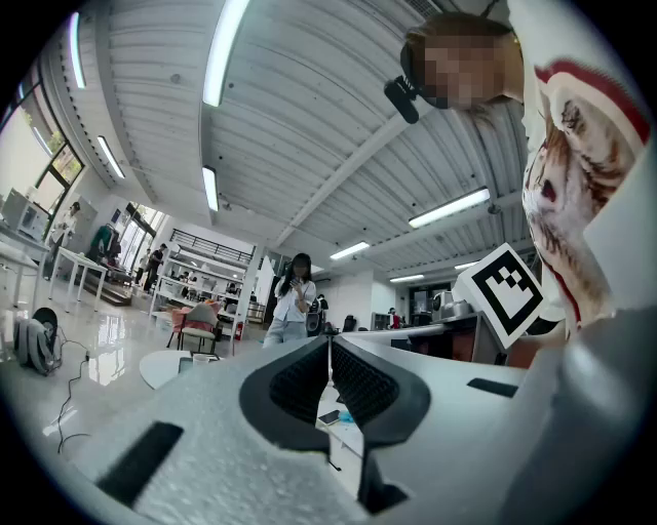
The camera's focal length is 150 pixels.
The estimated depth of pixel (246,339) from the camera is 351 cm.
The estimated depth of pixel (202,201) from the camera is 285 cm.
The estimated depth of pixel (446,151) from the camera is 139 cm.
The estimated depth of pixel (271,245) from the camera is 449 cm.
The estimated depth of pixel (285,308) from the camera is 149 cm.
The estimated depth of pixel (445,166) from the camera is 158 cm.
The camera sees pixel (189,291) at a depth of 576 cm.
